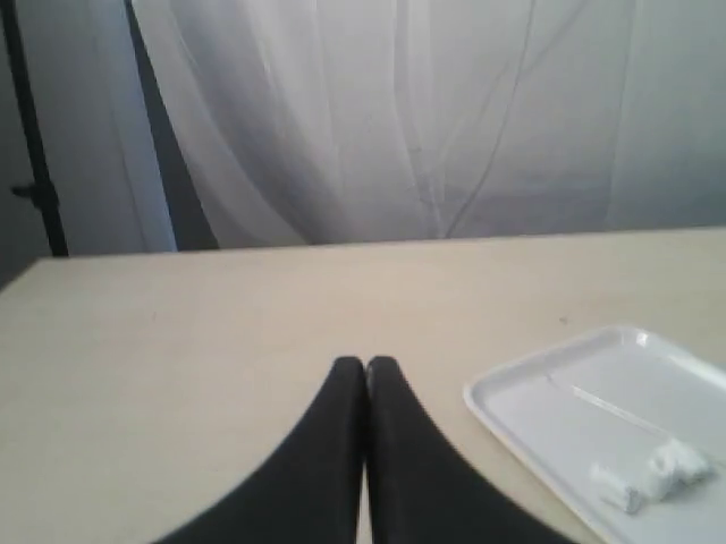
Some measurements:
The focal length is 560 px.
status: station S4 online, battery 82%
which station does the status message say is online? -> station S4
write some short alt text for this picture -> a dark gripper in front of a mostly bare table with a pale tray at the right edge.
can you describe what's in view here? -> a light wooden-looking tabletop fills most of the view, with a pale shallow tray on the right holding some small whitish items. behind the table hangs a whitish, slightly see-through sheet, with a dark pole on the left. dark gripper fingers poke up from the bottom of the frame.
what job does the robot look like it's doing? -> it's hard to tell from one frame, but it may be about to handle the small whitish items in the tray.
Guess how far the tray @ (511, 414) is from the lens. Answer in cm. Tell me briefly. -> 41.7 centimetres, roughly.
